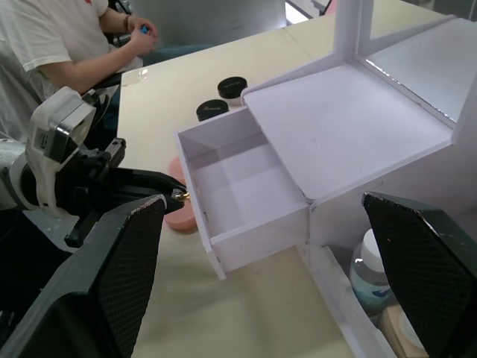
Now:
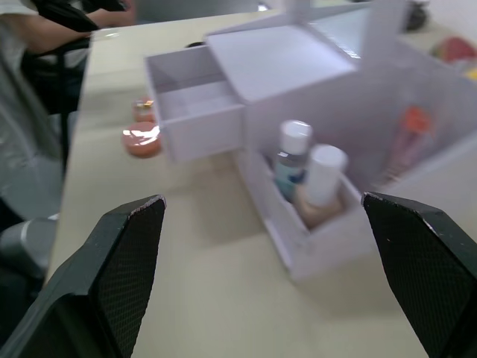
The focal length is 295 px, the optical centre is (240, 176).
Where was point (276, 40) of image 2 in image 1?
[331, 92]
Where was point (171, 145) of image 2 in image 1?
[221, 259]
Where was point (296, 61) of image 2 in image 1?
[363, 125]
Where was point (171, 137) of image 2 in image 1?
[222, 252]
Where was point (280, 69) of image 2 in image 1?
[345, 142]
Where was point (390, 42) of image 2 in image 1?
out of view
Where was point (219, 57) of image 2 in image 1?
[264, 125]
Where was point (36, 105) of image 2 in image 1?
hidden
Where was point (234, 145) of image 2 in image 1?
[296, 243]
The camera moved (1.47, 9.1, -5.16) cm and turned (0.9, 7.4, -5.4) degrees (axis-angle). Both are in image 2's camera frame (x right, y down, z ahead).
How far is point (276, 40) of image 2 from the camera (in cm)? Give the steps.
In image 1: (331, 92)
Lens distortion: small
With the camera's turn undone = (331, 92) rotated by (-0.9, -7.4, 5.4) degrees = (297, 106)
Parallax in y = 106 - 40 = 66 px
Pixels from centre = 106 - 176 = -70 px
Depth = (focal length * move down - pixels from centre * move ahead) / parallax = (295 * 9.1 - (-70) * (-5.16)) / 66 = (2684.5 - 361.2) / 66 = 2323.3 / 66 = 35.2 cm
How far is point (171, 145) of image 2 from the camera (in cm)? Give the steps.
In image 1: (221, 259)
Lens distortion: small
With the camera's turn undone = (221, 259) rotated by (-0.9, -7.4, 5.4) degrees = (174, 262)
Parallax in y = 262 - 145 = 117 px
Pixels from centre = 262 - 176 = 86 px
Depth = (focal length * move down - pixels from centre * move ahead) / parallax = (295 * 9.1 - 86 * (-5.16)) / 117 = (2684.5 - (-443.76)) / 117 = 3128.26 / 117 = 26.7 cm
